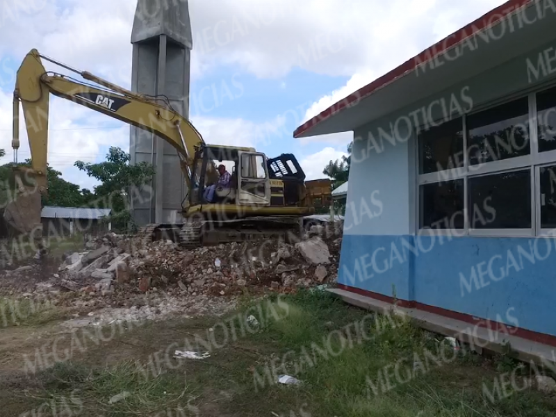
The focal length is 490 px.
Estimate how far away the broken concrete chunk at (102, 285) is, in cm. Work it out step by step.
Opposite edges: (95, 285), (111, 284)
Physical size ≈ 30.3 cm
Size in the image = √((111 − 95)² + (285 − 284)²) = 16 px
Distance from the camera = focal length × physical size ÷ size in the image = 490 × 30.3 ÷ 16 = 927.9 cm
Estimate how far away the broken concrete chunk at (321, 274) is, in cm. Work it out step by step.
Opposite edges: (320, 264), (320, 282)
Physical size ≈ 35.2 cm
Size in the image = 282 − 264 = 18 px
Distance from the camera = focal length × physical size ÷ size in the image = 490 × 35.2 ÷ 18 = 958.2 cm
